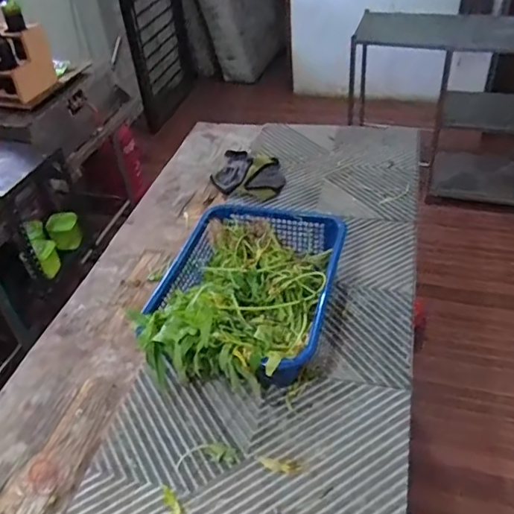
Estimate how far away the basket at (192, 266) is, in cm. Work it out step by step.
Opposite edges: (345, 224), (259, 372)
Physical size ≈ 26.5 cm
Size in the image = √((345 - 259)² + (372 - 224)²) = 171 px
Focal length ≈ 520 px
Distance = focal length × physical size / size in the image = 520 × 26.5 / 171 = 80.6 cm
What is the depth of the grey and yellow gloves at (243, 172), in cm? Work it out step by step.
Opposite edges: (211, 174), (285, 185)
Physical size ≈ 16.3 cm
Size in the image = √((285 - 211)² + (185 - 174)²) = 75 px
Distance = focal length × physical size / size in the image = 520 × 16.3 / 75 = 113.0 cm
